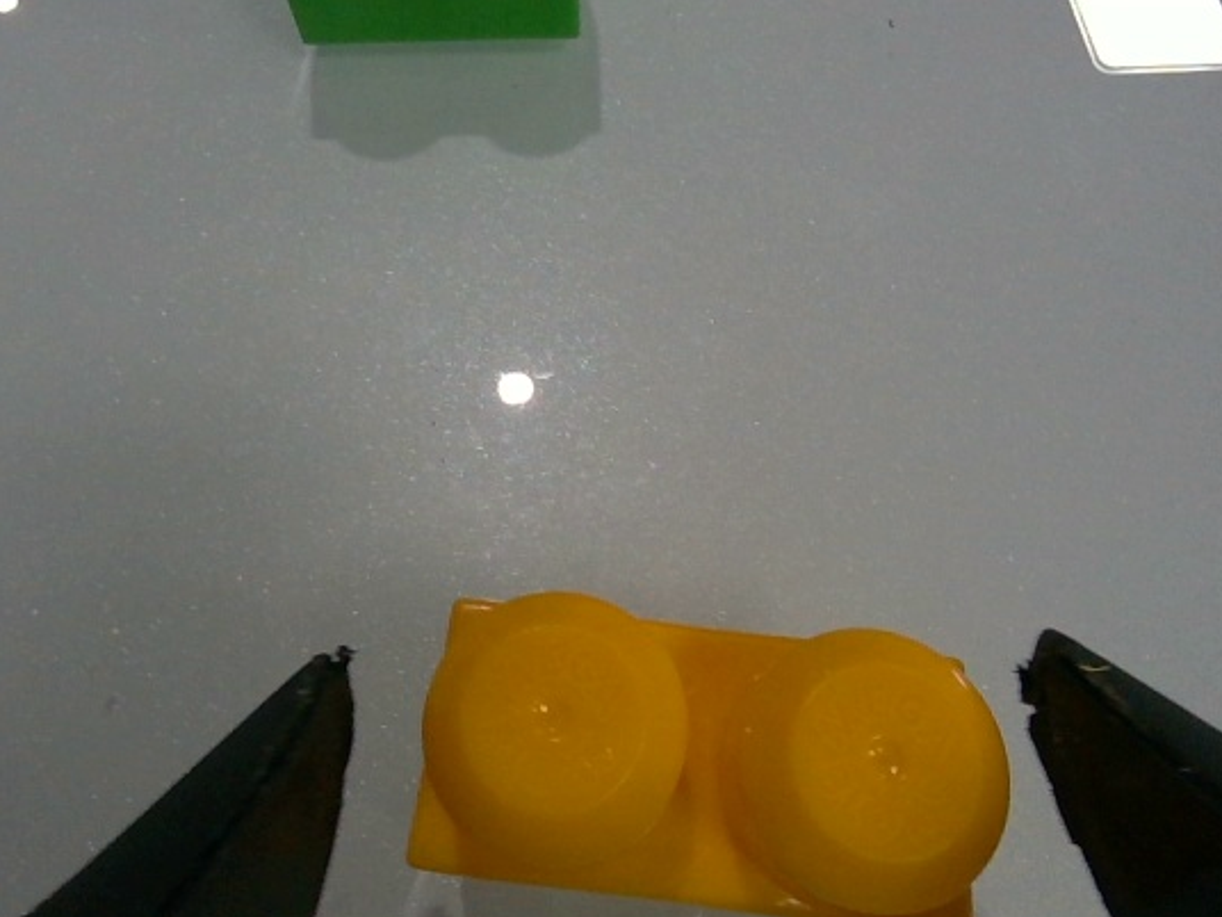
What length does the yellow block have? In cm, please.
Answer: 5.8cm
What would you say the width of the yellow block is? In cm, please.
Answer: 2.9cm
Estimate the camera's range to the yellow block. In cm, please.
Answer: 9.7cm
